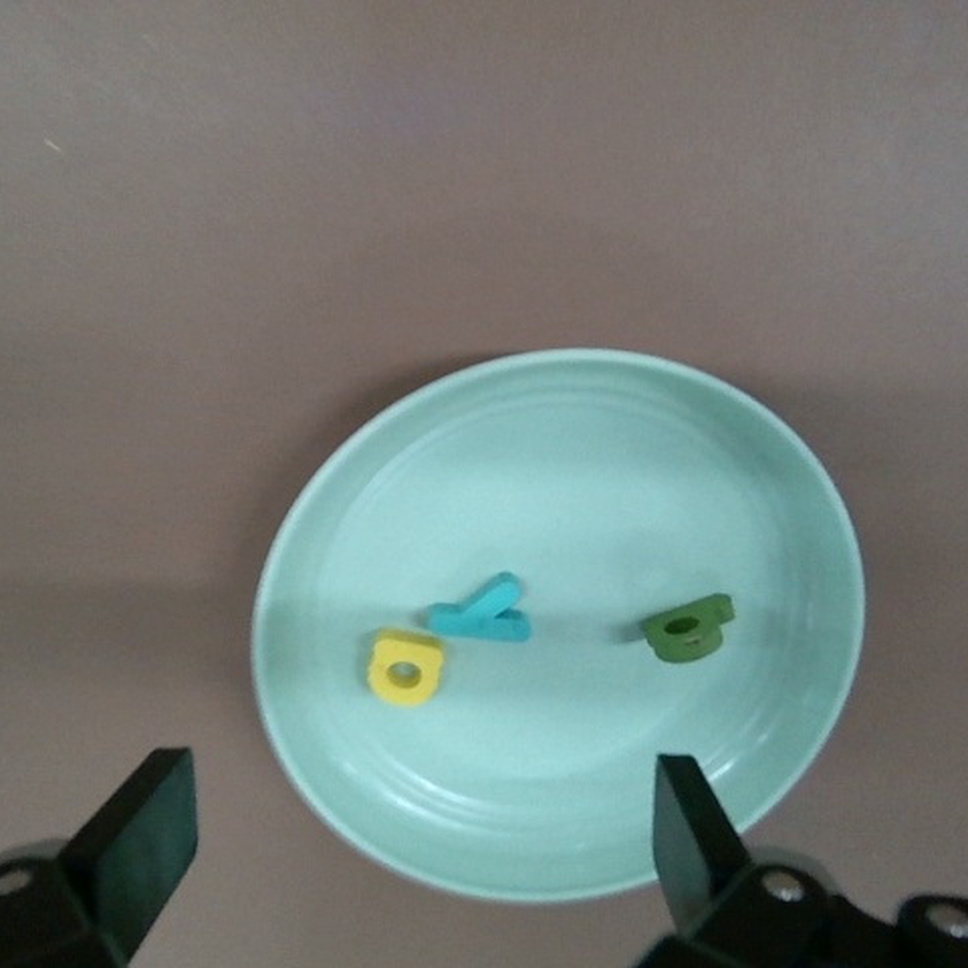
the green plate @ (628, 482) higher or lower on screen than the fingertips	higher
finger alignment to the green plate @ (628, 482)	0.059 m right, 0.050 m up
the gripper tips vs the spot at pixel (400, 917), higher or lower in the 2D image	higher
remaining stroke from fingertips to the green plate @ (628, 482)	0.098 m
